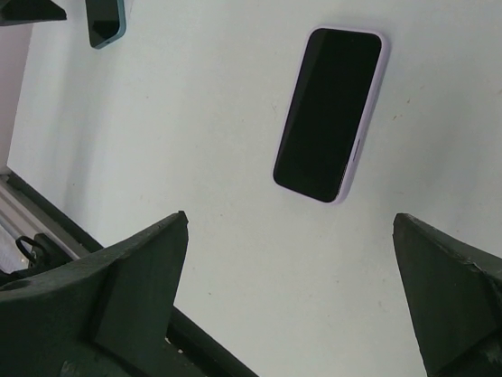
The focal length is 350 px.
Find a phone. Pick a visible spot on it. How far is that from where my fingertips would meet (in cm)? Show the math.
Where the fingertips would meet: pixel (289, 219), depth ~ 14.9 cm
Phone: pixel (339, 77), depth ~ 29.9 cm
Ahead = object depth - fingertip depth = 29.9 - 14.9 = 15.0 cm
Right of the fingertips ~ 4.1 cm
Down from the fingertips ~ -10.3 cm
Distance = sqrt(ahead**2 + right**2 + down**2) = sqrt(15.0**2 + 4.1**2 + (-10.3)**2) = 18.7 cm
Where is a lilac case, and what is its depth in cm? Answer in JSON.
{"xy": [384, 55], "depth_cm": 28.4}
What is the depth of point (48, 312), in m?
0.065
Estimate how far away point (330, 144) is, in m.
0.302
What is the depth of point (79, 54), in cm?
51.1
